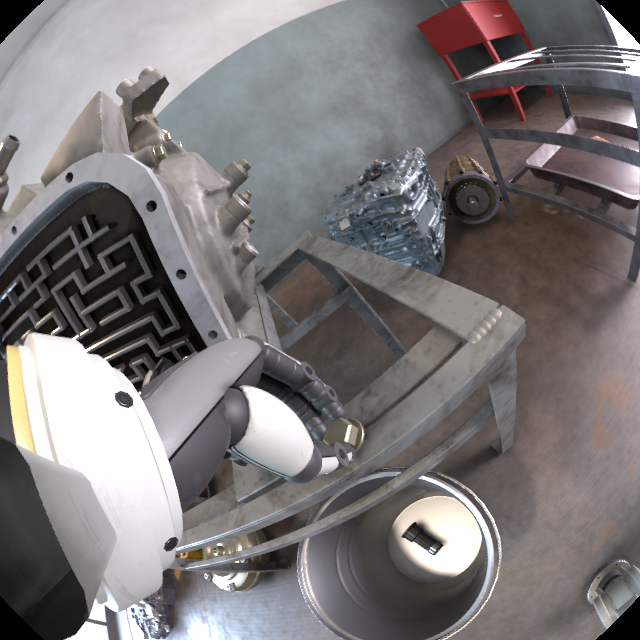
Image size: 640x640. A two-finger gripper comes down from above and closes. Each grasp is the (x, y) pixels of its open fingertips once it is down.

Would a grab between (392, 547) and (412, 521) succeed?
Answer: No

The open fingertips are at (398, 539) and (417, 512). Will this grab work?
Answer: No

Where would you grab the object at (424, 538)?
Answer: [[419, 547], [434, 530]]

